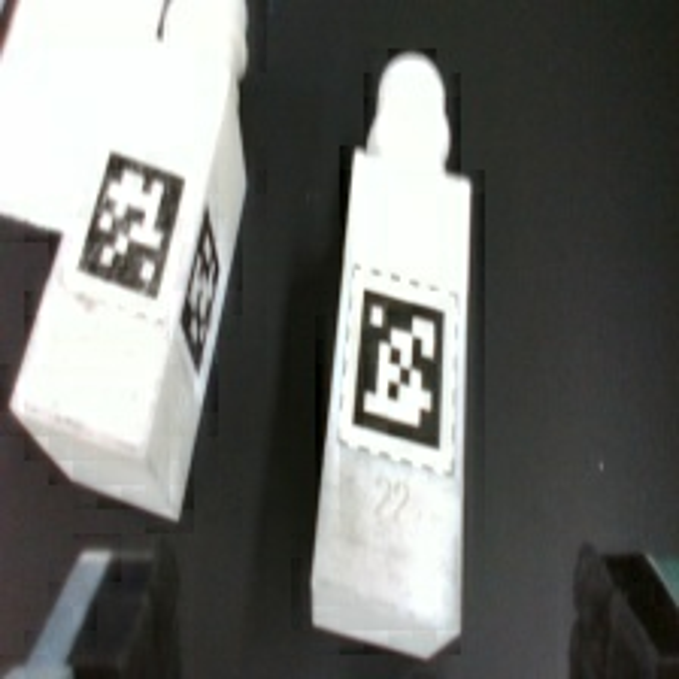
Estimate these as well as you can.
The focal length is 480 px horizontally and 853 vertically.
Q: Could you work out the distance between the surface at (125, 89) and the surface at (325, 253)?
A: 6.2 cm
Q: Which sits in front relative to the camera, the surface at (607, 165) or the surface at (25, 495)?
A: the surface at (25, 495)
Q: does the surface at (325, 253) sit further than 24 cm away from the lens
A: no
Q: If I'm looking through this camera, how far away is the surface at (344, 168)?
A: 16.1 cm
